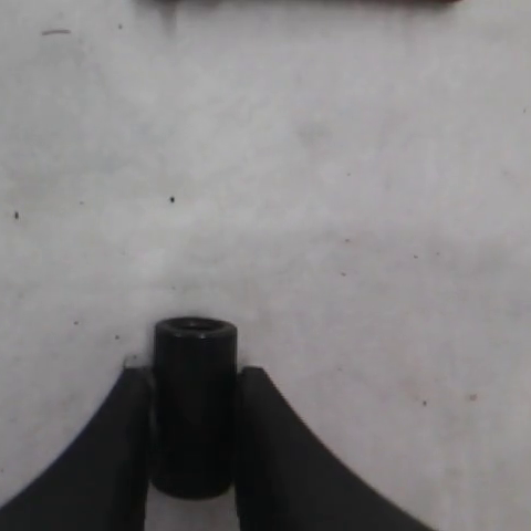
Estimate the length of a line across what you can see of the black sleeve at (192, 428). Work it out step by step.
True span ≈ 3.6 cm
Edge pixels: (191, 499), (195, 317)
Span in the image = sqrt((195 - 191)^2 + (499 - 317)^2) = 182 px
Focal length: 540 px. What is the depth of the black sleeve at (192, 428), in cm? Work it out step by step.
Depth = focal length * true span / span in the image = 540 * 3.6 / 182 = 10.7 cm
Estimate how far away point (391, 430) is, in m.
0.131
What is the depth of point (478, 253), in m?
0.130
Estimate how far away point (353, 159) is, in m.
0.123
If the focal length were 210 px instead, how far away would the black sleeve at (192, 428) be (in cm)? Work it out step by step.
Depth = focal length * true span / span in the image = 210 * 3.6 / 182 = 4.2 cm
